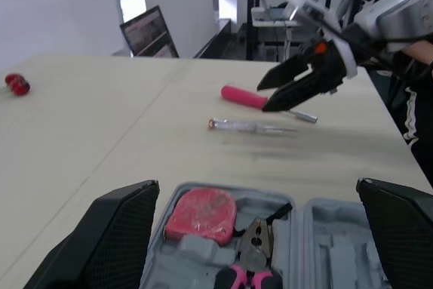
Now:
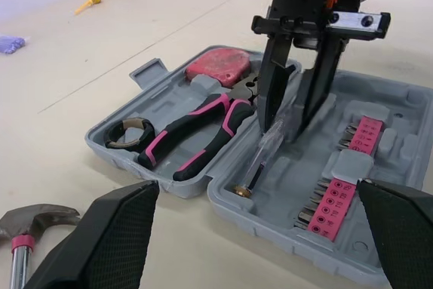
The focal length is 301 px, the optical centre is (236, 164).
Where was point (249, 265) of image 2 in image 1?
out of view
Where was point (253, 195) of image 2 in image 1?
out of view
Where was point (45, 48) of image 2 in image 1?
out of view
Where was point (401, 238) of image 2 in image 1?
on the gripper
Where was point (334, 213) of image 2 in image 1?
out of view
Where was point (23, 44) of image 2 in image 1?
out of view
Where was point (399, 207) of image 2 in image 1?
on the gripper
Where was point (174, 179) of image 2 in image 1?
out of view
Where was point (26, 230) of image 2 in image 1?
out of view
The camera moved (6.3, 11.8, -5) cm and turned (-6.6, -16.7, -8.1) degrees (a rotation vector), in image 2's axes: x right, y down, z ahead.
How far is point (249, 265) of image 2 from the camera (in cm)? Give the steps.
Match in image 1: out of view, so can't triangulate
Depth by eye ≈ 18.0 cm
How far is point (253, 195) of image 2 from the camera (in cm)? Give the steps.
Match in image 1: out of view, so can't triangulate
Depth by eye ≈ 20.5 cm
